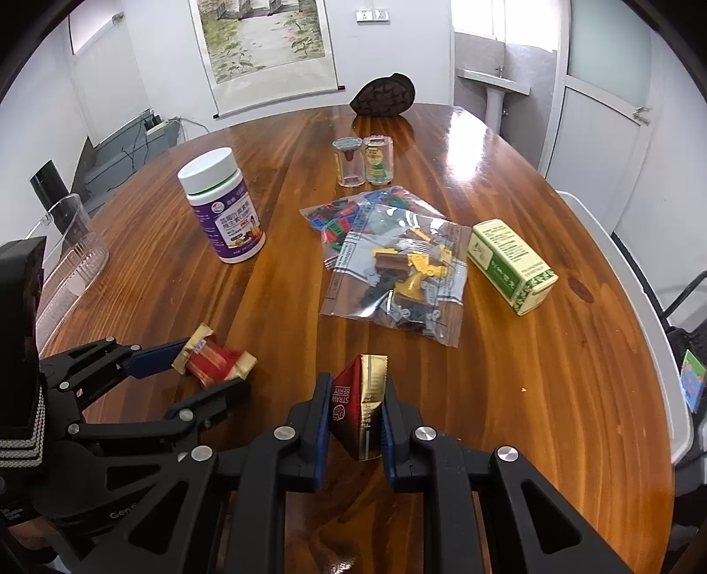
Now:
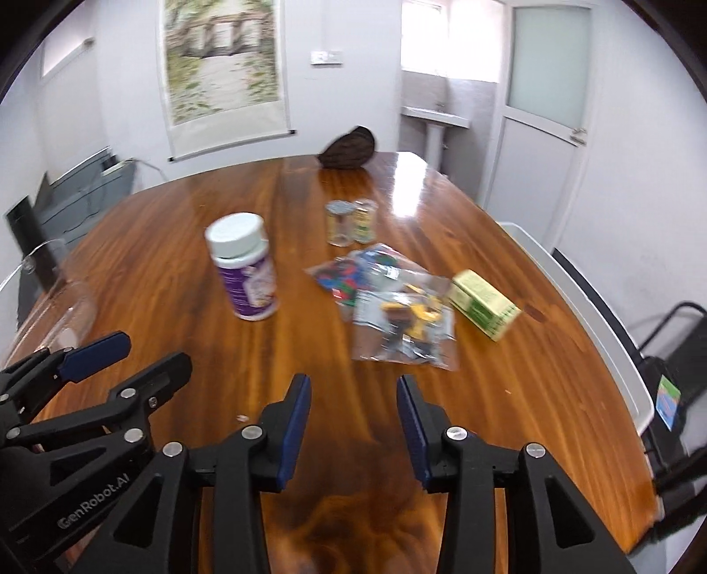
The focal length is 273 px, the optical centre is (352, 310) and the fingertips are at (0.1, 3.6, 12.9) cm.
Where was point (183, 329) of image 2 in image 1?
[170, 272]
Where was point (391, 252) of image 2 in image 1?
[404, 194]
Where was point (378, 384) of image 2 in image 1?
[345, 347]
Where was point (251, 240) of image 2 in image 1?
[219, 174]
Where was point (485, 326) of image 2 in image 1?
[509, 293]
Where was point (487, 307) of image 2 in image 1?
[513, 267]
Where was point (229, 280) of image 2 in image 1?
[202, 218]
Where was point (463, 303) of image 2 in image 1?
[484, 259]
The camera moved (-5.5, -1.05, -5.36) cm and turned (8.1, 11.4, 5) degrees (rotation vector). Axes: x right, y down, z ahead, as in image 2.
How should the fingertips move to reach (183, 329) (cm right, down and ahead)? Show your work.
Match in image 1: (170, 272)
Lens distortion: too large to triangulate
Depth ~ 25.0 cm
Right of the camera ~ -18.0 cm
Down from the camera ~ 2.0 cm
Offset = (right, down, depth) - fingertips = (-18.0, 2.0, 25.0) - (0.1, 3.6, 12.9) = (-18.1, -1.6, 12.1) cm
Is that point where the fingertips would close? no
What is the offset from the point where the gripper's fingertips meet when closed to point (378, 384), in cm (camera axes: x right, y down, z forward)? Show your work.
Match in image 1: (345, 347)
Lens distortion: small
Corrected for the turn = (345, 347) rotated by (-8.1, -11.4, -5) degrees = (294, 392)
Disparity in x = 294 - 378 = -84 px
Pixels from centre = 294 - 352 = -58 px
Depth = (focal length * move right - pixels from centre * move ahead) / disparity = (273 * (-5.5) - (-58) * (-5.36)) / (-84) = (-1501.5 - 310.88) / (-84) = -1812.38 / (-84) = 21.6 cm
Right of the camera ~ 2.1 cm
Down from the camera ~ 6.0 cm
Offset = (right, down, depth) - fingertips = (2.1, 6.0, 21.6) - (0.1, 3.6, 12.9) = (2.0, 2.4, 8.7) cm
Is that point where the fingertips would close? no
